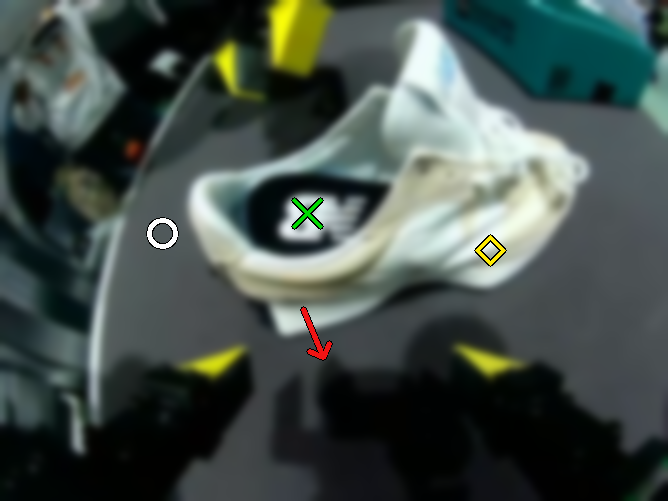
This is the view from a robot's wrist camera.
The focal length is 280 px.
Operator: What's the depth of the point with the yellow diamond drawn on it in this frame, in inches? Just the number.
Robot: 5.9
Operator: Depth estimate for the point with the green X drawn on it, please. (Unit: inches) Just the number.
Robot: 6.4
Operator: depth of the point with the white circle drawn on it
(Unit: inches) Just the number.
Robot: 11.7
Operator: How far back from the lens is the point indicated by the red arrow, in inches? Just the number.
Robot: 7.5
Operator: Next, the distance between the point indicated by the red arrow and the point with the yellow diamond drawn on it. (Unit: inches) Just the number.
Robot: 5.3
